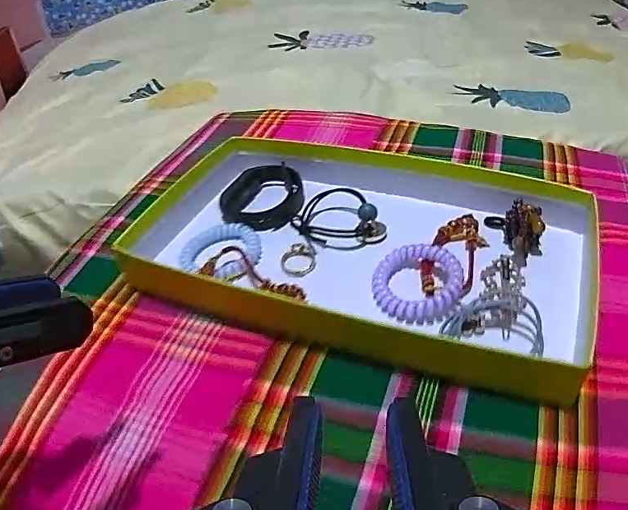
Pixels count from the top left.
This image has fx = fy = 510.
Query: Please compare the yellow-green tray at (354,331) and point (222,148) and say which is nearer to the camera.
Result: The yellow-green tray at (354,331)
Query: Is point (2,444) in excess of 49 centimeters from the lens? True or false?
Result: False
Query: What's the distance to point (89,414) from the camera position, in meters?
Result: 0.246 meters
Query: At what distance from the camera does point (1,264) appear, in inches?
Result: 23.1 inches
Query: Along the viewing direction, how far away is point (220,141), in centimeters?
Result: 46.2 centimeters
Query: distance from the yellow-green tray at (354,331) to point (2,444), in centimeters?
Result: 21.0 centimeters
